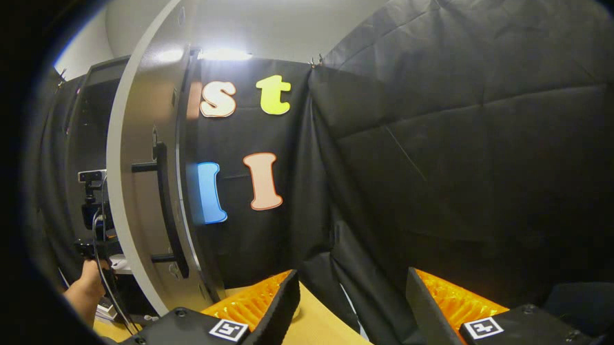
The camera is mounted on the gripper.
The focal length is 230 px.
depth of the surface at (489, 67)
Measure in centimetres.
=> approximately 27.6 centimetres
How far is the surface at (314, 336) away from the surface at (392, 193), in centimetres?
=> approximately 55.4 centimetres
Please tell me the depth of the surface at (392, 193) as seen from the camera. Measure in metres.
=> approximately 0.631 metres
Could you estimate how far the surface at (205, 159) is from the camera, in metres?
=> approximately 0.919 metres
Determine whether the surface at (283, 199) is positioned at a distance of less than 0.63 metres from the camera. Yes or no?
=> no
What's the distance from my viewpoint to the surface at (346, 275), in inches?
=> approximately 37.9 inches
